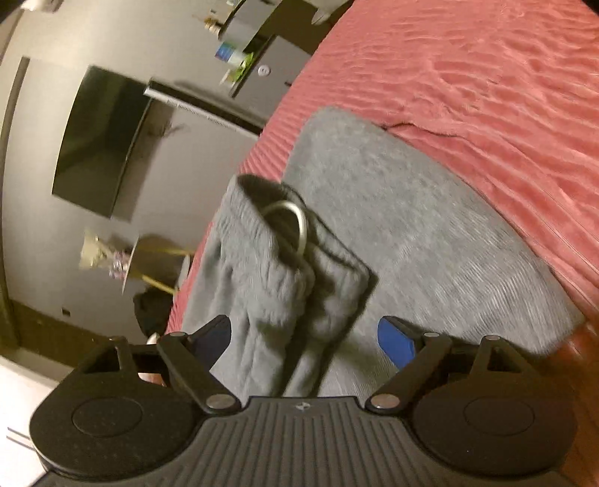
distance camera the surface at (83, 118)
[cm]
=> 127.2 centimeters
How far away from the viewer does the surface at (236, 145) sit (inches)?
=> 69.1 inches
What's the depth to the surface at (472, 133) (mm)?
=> 139 millimeters
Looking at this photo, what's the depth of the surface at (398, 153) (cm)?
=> 15.8 centimeters
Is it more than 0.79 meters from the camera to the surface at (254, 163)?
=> no
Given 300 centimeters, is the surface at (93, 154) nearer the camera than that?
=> yes
